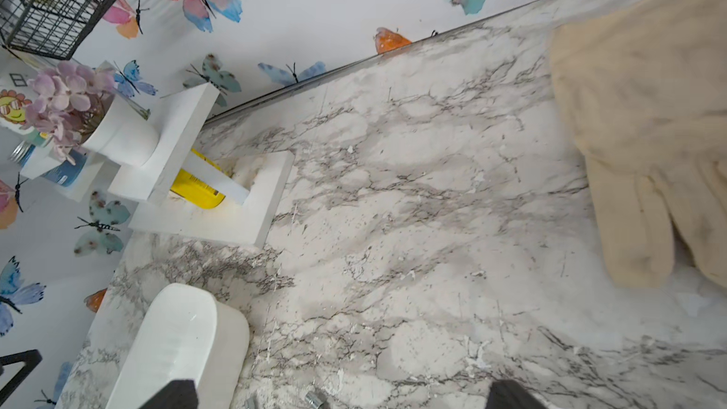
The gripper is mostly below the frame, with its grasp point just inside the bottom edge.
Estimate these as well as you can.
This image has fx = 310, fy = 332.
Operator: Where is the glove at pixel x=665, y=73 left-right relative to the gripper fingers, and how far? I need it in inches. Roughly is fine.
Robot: 10 in right, approximately.
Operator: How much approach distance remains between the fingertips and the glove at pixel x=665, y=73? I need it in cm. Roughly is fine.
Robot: 21 cm ahead.
